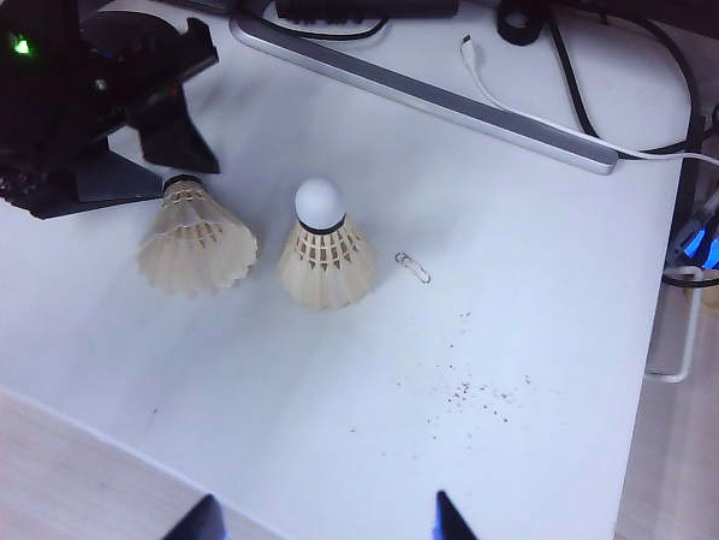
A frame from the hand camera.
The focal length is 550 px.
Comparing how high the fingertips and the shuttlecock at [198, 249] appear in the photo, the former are lower.
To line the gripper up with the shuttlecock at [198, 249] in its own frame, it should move 10.9 cm to the left and 7.5 cm down.
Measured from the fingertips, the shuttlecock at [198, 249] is 26.9 cm away.
